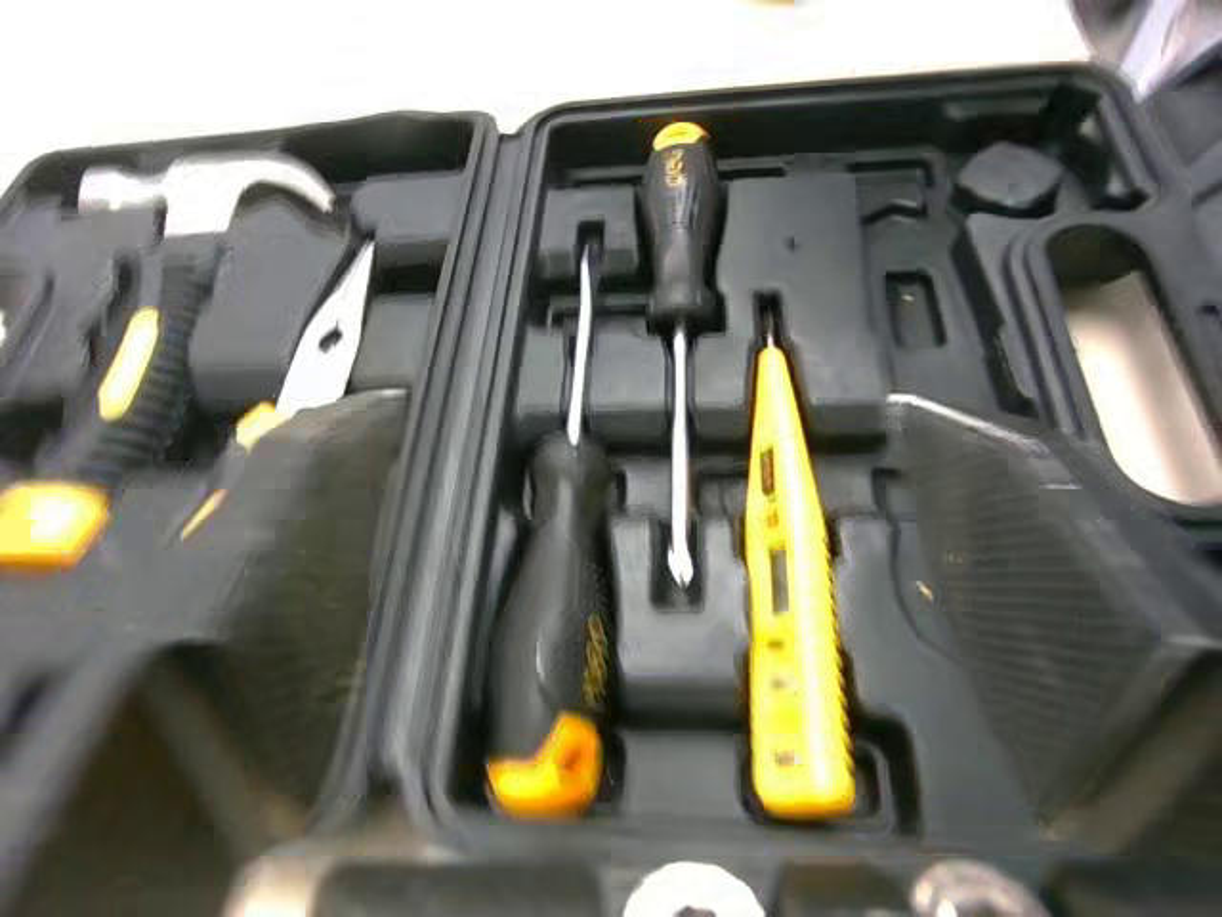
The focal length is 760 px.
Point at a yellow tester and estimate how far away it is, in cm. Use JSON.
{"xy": [793, 593], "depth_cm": 15.5}
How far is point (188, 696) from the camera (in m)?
0.062
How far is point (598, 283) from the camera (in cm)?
23.0
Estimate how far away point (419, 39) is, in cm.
41.3
